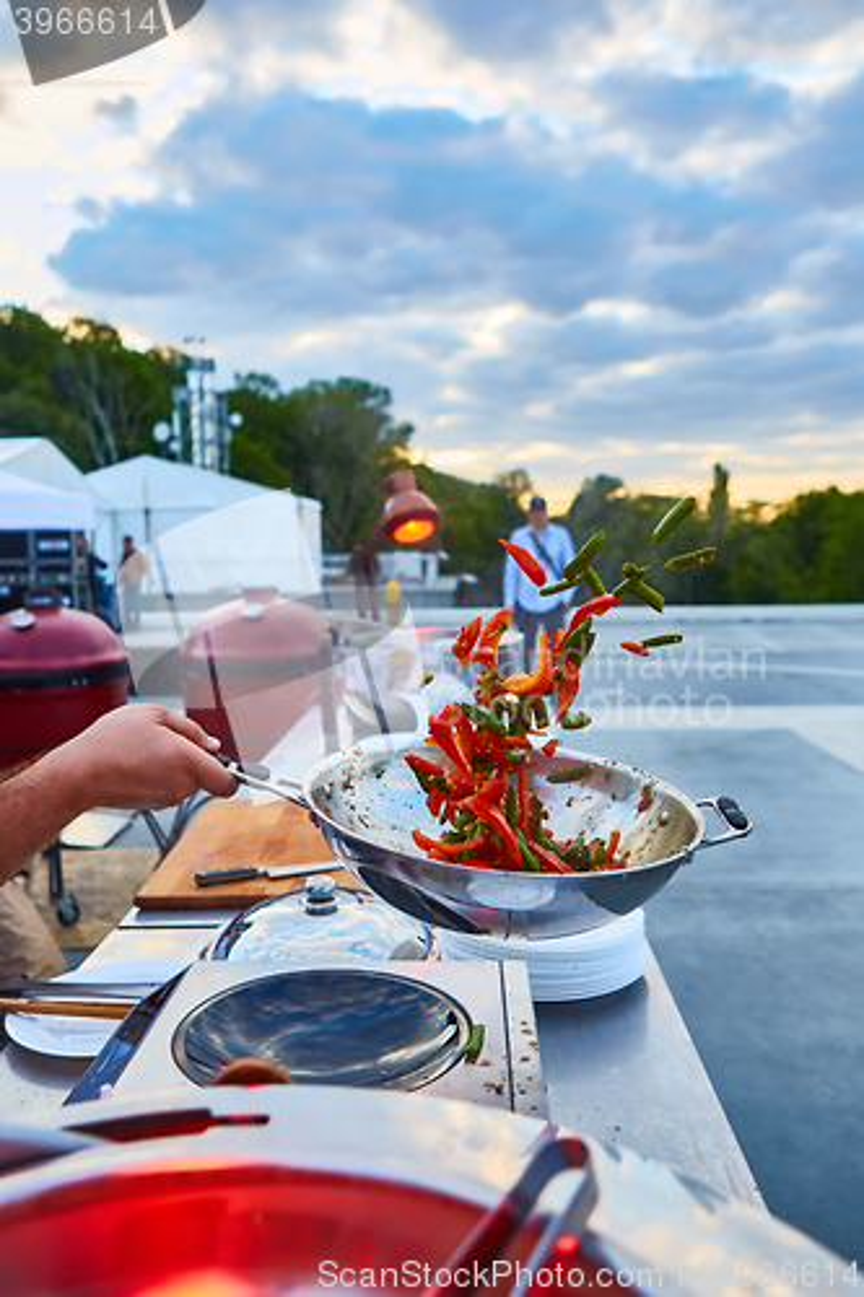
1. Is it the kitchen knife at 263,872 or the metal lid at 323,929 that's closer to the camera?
The metal lid.
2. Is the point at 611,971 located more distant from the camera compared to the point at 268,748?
No.
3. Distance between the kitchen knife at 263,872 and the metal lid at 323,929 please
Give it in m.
0.55 m.
